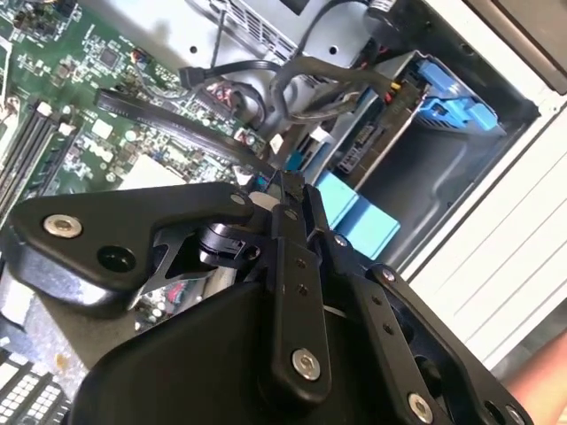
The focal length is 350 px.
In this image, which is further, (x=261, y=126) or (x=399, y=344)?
(x=261, y=126)

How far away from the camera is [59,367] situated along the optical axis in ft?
0.203

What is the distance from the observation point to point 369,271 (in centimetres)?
11.4

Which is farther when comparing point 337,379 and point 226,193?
point 226,193

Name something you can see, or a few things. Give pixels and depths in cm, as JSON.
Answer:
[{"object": "linkage", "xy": [116, 235], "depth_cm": 7.2}]

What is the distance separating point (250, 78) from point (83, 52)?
0.439 ft

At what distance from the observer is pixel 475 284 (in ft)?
1.280

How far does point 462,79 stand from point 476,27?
0.026m

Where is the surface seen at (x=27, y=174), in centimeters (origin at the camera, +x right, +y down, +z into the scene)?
(-21.0, -3.0, 28.5)

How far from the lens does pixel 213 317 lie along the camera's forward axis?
0.072 m

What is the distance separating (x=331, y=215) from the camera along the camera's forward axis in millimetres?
190

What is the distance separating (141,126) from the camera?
29.6cm

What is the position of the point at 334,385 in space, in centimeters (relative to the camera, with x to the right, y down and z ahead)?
(1.0, 3.5, 6.9)

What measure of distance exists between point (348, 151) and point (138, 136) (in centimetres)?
19.7

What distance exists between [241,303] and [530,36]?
172 millimetres

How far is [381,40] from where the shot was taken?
0.197m

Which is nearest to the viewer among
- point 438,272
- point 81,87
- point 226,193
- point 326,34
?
point 226,193

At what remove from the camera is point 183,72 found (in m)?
0.261
